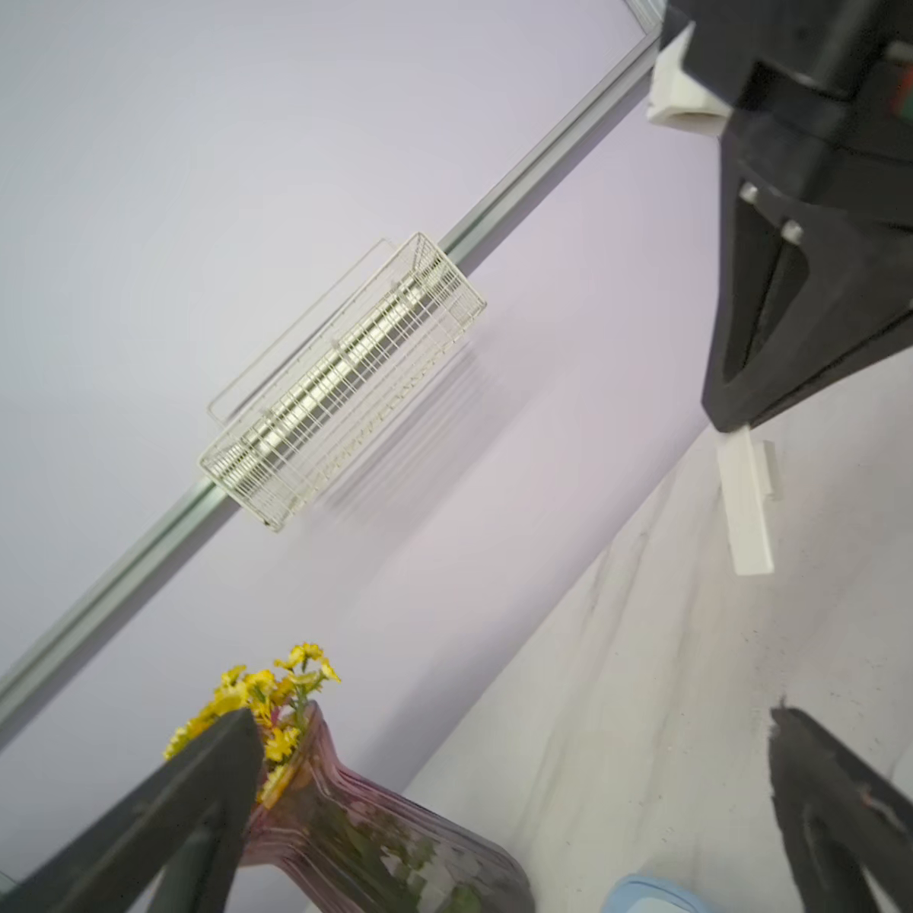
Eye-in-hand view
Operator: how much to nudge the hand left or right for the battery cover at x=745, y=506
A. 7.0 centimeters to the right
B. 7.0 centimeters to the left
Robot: A.
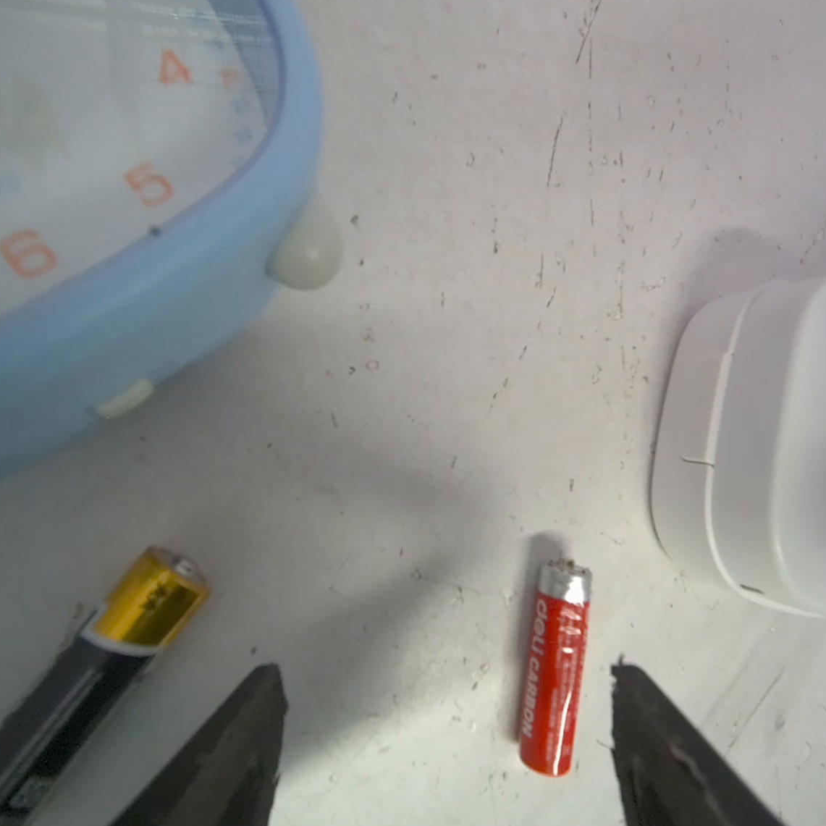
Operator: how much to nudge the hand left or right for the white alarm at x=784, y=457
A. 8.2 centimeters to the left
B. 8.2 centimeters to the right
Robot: B.
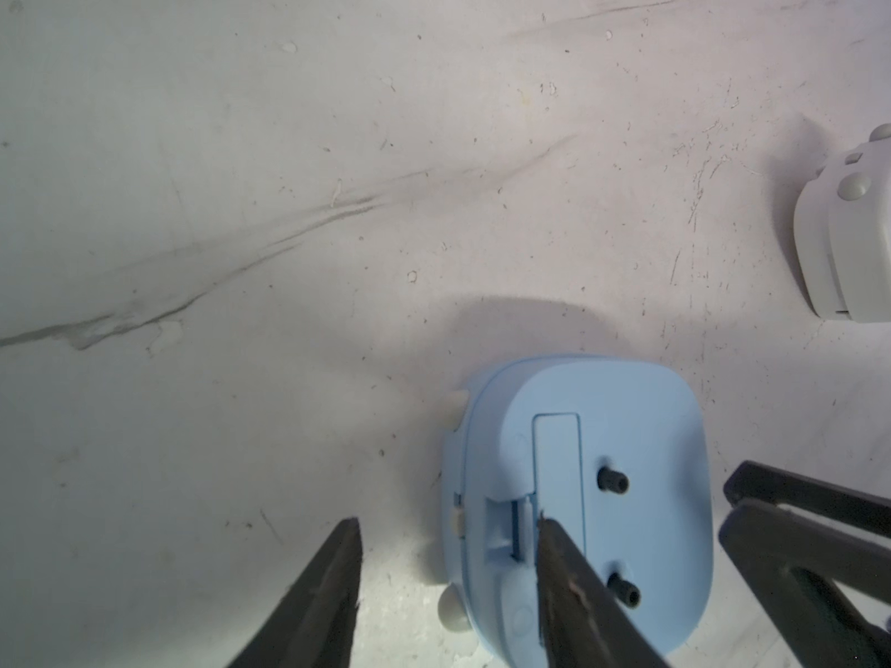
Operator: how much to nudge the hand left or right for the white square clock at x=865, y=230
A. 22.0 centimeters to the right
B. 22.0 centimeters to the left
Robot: A.
